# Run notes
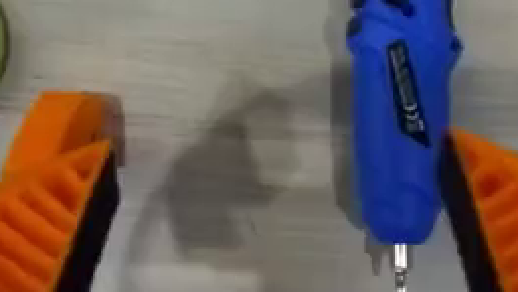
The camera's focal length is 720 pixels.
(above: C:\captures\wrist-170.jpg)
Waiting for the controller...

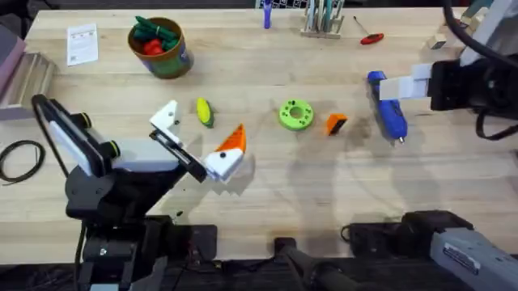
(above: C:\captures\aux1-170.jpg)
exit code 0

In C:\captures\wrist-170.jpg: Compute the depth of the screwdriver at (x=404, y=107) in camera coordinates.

33.5cm

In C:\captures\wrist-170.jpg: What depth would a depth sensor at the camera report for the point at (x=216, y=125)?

37.9cm

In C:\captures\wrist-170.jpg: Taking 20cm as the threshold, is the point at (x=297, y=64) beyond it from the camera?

yep

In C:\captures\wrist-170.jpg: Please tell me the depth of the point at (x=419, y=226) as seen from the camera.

34.0cm

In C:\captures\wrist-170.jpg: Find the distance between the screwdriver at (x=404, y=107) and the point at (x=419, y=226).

5.6cm

